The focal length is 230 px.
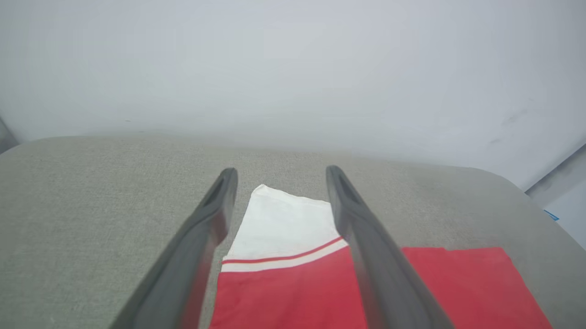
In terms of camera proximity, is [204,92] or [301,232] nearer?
[301,232]

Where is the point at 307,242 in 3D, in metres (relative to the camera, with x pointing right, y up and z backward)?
(0.020, -0.113, -0.294)

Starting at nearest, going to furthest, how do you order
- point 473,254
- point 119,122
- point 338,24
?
point 473,254 < point 338,24 < point 119,122

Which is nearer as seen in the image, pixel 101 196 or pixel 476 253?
pixel 101 196

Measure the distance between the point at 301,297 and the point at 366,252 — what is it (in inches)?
8.57

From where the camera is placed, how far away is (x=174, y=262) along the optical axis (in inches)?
2.41

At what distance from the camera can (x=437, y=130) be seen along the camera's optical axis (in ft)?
2.22

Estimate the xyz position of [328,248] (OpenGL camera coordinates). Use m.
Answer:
(0.048, -0.122, -0.295)

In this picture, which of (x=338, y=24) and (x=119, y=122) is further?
(x=119, y=122)

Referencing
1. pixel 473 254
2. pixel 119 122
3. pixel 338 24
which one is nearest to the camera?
pixel 473 254

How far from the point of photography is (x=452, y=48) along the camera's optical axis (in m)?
0.52

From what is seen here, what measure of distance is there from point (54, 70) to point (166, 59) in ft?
0.77

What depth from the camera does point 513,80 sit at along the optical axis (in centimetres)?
59.8

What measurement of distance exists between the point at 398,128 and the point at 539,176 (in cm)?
83.4

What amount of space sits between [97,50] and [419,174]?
2.328ft

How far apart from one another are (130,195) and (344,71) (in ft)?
1.57

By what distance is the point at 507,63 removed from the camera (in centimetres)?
56.2

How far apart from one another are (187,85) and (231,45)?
0.14 meters

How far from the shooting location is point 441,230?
36.6 cm

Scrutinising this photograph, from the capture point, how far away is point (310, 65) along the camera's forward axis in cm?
50.3

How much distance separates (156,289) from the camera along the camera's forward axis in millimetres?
55

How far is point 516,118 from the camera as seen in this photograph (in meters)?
0.69

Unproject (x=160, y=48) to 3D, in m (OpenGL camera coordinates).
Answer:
(-0.262, 0.217, -0.443)
